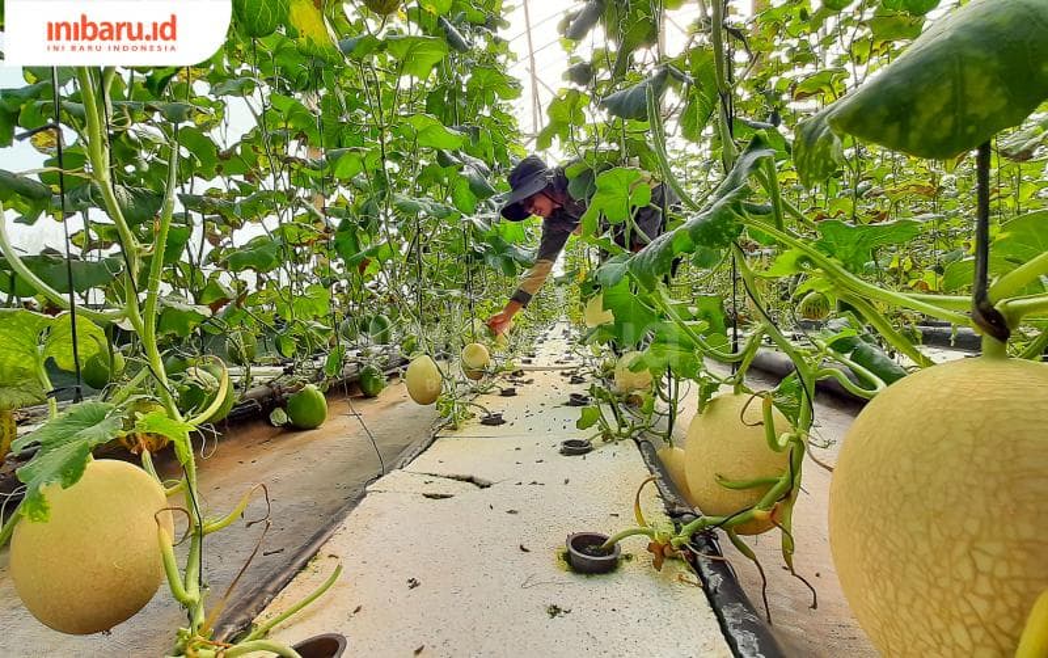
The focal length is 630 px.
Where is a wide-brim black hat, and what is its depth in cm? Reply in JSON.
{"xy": [524, 186], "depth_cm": 208.4}
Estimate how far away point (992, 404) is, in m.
0.382
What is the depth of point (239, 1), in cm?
81.8
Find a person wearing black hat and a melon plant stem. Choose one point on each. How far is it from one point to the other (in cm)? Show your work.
Person wearing black hat: pixel (562, 224), depth ≈ 232.7 cm
Melon plant stem: pixel (148, 316), depth ≈ 64.2 cm
Gap in the image plane ≈ 64.4 cm
Depth gap = 232.7 - 64.2 = 168.5 cm
Distance = sqrt(gap in the image plane^2 + depth gap^2) = sqrt(64.4^2 + 168.5^2) = 180.4 cm
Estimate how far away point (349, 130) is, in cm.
164.4
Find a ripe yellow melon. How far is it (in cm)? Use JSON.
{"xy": [92, 549], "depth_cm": 59.6}
